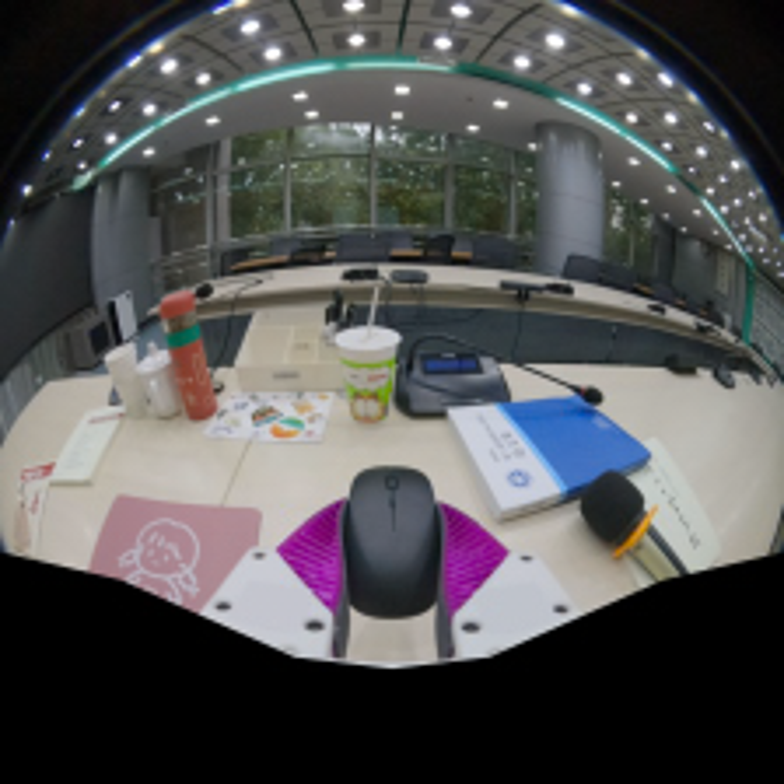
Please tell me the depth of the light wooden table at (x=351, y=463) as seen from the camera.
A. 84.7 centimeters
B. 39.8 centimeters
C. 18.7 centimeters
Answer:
B. 39.8 centimeters
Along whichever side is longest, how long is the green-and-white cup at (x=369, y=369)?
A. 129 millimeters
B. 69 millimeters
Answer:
A. 129 millimeters
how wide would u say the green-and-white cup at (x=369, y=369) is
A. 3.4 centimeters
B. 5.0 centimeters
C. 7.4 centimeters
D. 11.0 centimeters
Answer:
C. 7.4 centimeters
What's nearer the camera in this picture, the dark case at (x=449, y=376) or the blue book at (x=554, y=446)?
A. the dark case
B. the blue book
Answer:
B. the blue book
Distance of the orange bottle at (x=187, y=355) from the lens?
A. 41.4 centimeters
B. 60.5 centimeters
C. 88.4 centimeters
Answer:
A. 41.4 centimeters
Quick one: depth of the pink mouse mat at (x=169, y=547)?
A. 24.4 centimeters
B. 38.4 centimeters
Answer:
A. 24.4 centimeters
